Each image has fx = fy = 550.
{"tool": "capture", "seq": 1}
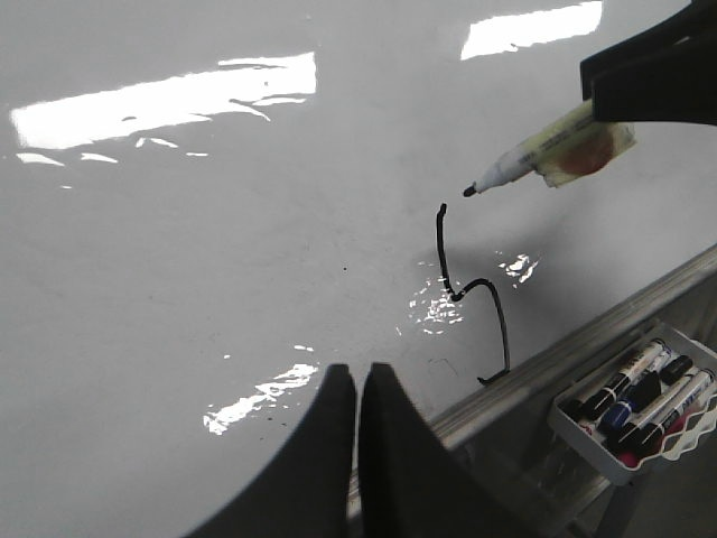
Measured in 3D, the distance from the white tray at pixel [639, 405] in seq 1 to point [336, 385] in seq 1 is 19.9 inches.
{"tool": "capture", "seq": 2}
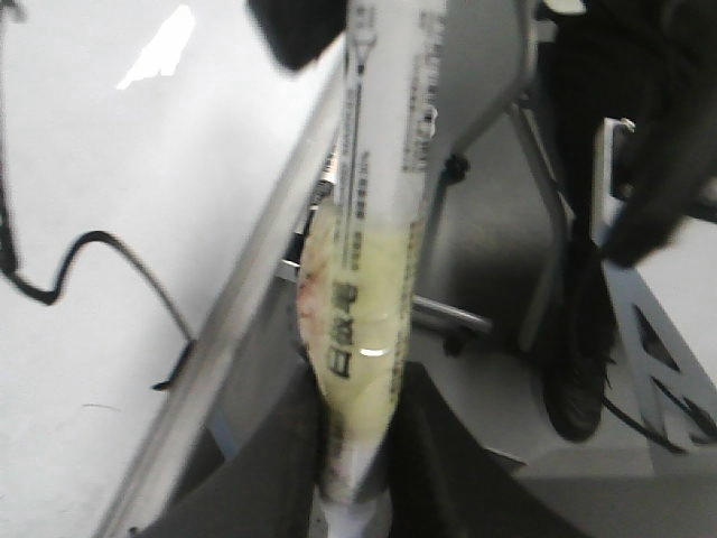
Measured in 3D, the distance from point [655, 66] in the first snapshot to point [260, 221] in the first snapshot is 7.7 inches.
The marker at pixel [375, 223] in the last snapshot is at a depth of 3.0 inches.
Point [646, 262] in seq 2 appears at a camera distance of 16.9 inches.
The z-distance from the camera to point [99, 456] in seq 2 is 7.5 inches.
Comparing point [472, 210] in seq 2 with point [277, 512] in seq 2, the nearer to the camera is point [277, 512] in seq 2.
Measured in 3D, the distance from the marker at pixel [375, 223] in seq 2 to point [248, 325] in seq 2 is 6.8 inches.
